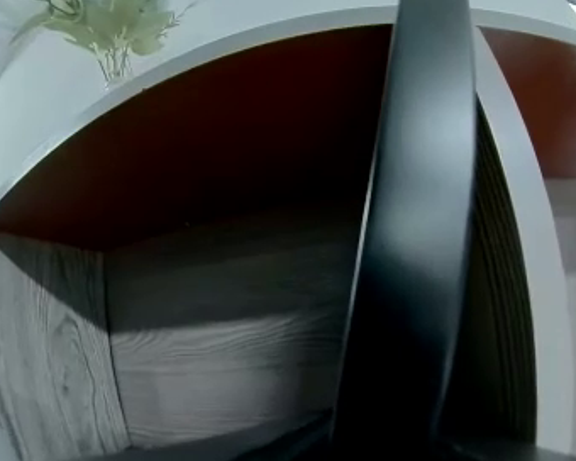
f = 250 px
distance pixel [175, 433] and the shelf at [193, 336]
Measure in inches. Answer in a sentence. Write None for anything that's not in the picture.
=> The distance of pixel [175, 433] from the shelf at [193, 336] is about 3.9 inches.
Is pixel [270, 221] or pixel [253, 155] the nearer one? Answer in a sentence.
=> Between pixel [270, 221] and pixel [253, 155], the one closer to the camera is pixel [253, 155].
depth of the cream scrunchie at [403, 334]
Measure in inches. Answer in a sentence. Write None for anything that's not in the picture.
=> None
